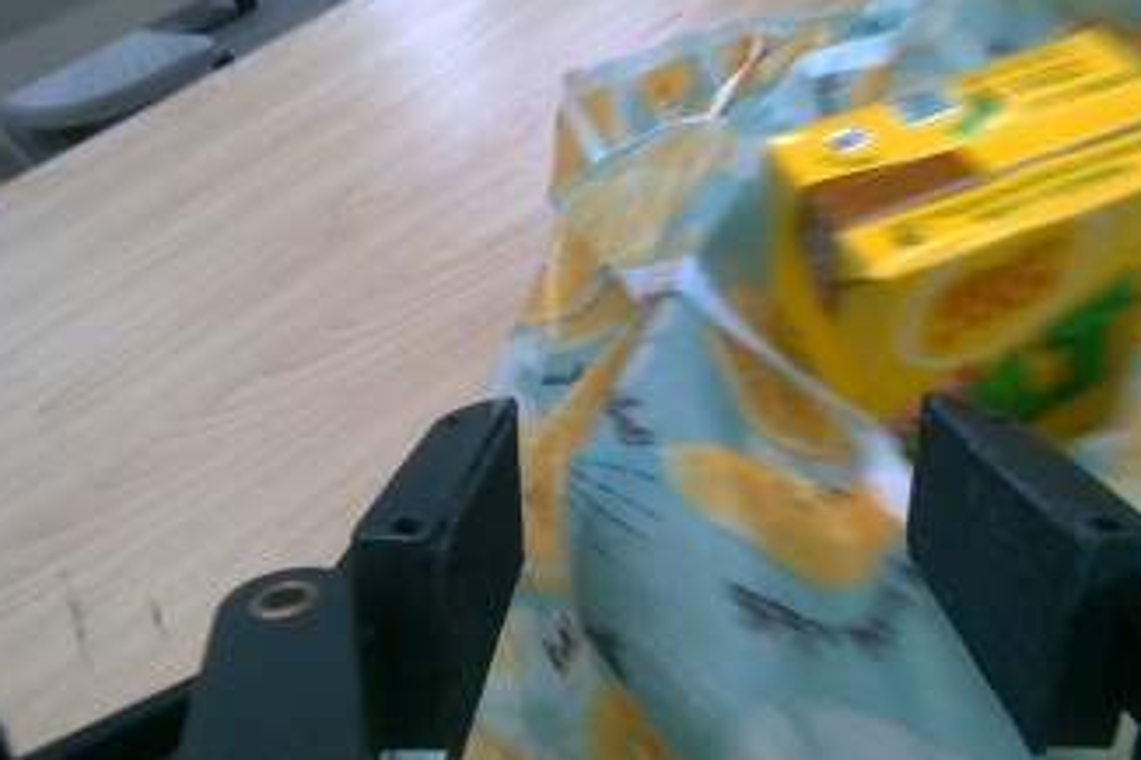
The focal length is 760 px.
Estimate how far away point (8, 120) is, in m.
1.510
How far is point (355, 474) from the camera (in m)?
0.241
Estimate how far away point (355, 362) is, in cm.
27.0
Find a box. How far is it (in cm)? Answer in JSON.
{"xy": [992, 204], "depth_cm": 11.4}
